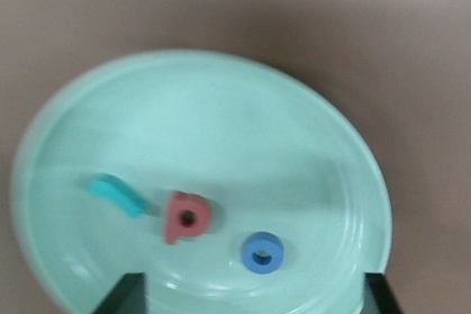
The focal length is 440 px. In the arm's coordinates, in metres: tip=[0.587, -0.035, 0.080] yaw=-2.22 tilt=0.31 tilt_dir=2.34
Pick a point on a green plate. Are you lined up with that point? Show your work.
Green plate: at (200, 90)
Going straight down, the gripper lands at: (270, 178)
Offset right in the image: about -0.033 m
Offset up in the image: about 0.052 m
Image right, in the arm's axes = (cos(yaw), sin(yaw)) = (cos(-2.22), sin(-2.22)) = (-0.605, -0.797)
Image up, in the arm's axes = (-sin(yaw), cos(yaw)) = (0.797, -0.605)
Move = offset right * image right + offset up * image up = -0.033 * (-0.605, -0.797) + 0.052 * (0.797, -0.605) = (0.061, -0.005) m
Target = tip + move = (0.587, -0.035) + (0.061, -0.005) = (0.648, -0.040) m
Length of the move = sqrt(0.061^2 + (-0.005)^2) = 0.061 m
Lined up (within 0.02 m)? 0.061 >= 0.02, so no
